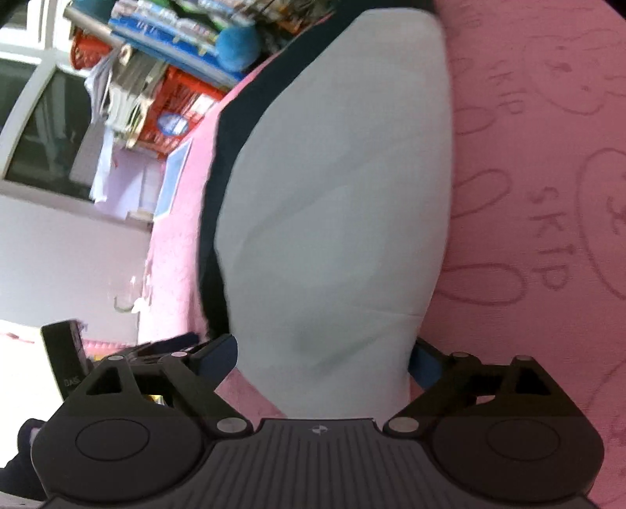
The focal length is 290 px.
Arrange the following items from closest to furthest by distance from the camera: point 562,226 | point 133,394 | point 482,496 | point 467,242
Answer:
point 482,496 → point 133,394 → point 562,226 → point 467,242

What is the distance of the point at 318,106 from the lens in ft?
0.616

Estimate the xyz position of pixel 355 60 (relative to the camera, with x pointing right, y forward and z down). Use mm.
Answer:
(30, 180, -155)

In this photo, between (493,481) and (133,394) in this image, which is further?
(133,394)

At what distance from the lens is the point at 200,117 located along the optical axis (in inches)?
22.72

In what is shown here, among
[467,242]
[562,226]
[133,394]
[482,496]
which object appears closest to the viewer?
[482,496]

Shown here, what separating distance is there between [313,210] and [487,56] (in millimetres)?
181

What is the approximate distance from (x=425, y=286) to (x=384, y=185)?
6.2 centimetres

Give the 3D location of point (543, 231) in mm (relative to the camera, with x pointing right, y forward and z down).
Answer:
(122, 124, -20)

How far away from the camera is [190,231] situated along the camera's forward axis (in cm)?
48.4

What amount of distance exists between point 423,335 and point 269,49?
47.9 cm

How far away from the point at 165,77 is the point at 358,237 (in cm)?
55.9

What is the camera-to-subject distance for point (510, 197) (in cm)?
14.0

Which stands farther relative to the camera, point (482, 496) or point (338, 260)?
point (338, 260)

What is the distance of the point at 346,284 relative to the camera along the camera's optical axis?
162 millimetres

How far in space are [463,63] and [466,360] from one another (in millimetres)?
212

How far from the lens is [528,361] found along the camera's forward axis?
7.6 centimetres

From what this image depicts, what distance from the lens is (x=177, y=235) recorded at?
21.10 inches

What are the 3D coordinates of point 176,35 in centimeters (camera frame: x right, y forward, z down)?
(-23.9, 35.1, -40.2)

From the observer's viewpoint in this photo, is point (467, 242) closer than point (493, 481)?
No

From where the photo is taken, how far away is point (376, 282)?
0.156 metres

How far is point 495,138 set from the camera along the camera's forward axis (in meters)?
0.149

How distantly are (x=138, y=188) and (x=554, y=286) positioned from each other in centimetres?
89.0
